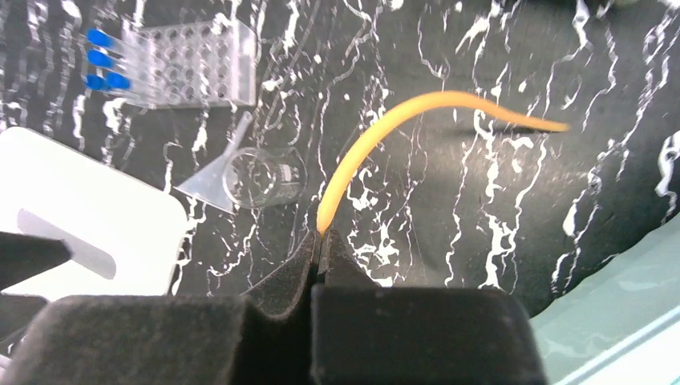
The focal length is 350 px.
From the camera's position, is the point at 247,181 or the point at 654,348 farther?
the point at 247,181

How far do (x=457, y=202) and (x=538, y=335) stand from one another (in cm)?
12.2

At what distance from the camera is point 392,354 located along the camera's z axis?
3.0 centimetres

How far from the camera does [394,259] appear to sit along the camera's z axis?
334mm

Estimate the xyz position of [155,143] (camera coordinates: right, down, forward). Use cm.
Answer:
(-21.2, -6.0, 39.6)

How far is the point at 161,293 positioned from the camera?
397 millimetres

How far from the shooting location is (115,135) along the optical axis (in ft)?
1.345

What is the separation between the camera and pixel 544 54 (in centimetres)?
29.0

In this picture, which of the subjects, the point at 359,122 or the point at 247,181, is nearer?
the point at 359,122

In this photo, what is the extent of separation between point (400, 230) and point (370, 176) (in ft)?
0.195

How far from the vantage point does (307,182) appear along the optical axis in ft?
1.153

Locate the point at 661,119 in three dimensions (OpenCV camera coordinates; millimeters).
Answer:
(254, -61, 272)

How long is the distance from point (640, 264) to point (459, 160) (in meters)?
0.148

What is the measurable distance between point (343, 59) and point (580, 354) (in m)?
0.293

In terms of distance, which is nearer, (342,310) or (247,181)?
(342,310)

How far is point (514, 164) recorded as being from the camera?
11.87 inches

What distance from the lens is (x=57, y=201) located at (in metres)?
0.424
